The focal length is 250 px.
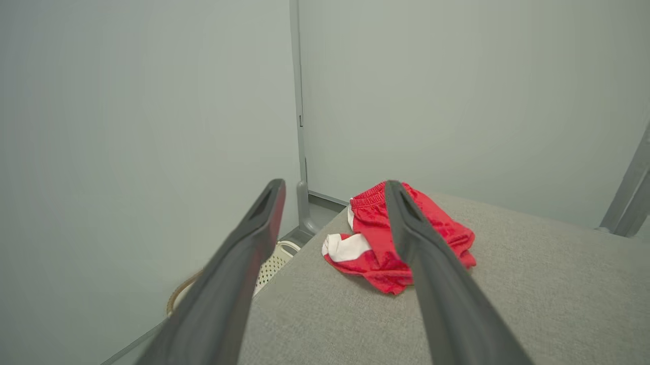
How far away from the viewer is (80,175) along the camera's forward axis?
0.38 metres

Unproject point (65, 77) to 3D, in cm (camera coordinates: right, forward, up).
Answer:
(-38.0, 33.8, 14.3)

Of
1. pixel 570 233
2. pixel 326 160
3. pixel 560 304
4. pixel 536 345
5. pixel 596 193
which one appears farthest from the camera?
pixel 326 160

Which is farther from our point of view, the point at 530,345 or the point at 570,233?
the point at 570,233

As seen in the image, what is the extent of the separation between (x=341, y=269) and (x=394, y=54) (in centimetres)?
66.0

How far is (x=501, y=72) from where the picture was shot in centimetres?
61.0

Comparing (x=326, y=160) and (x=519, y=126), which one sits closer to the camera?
(x=519, y=126)

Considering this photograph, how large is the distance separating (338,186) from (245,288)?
38.38 inches

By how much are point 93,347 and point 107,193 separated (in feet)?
1.05

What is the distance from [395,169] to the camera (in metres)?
0.86

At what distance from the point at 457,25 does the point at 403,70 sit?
17.1cm

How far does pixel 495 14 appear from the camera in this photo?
576 millimetres

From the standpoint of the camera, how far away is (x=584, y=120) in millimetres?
551

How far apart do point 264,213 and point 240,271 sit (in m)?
0.02

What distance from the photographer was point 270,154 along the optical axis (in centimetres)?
69.3

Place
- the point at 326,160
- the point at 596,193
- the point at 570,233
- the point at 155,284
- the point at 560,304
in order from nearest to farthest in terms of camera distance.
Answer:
the point at 560,304 → the point at 570,233 → the point at 155,284 → the point at 596,193 → the point at 326,160

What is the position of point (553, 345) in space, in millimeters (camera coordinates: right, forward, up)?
(217, 223, -163)

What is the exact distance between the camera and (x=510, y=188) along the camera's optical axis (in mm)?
688

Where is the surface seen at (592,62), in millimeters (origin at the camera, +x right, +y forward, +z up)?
(583, 510, 249)

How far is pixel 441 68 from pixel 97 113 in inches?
30.46

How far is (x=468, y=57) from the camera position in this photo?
2.091 feet

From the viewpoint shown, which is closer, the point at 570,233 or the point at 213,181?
the point at 570,233

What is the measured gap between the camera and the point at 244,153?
625 mm
